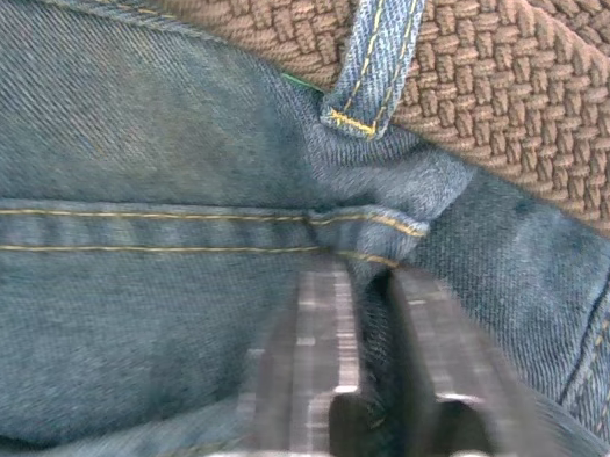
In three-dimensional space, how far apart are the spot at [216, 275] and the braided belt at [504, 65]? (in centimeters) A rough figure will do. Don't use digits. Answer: Seven centimetres
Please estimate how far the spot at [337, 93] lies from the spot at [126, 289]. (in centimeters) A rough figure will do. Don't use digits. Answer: Six centimetres
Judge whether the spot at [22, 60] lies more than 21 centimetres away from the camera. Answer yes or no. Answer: No
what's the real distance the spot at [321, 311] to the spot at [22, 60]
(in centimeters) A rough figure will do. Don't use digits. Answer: Seven centimetres
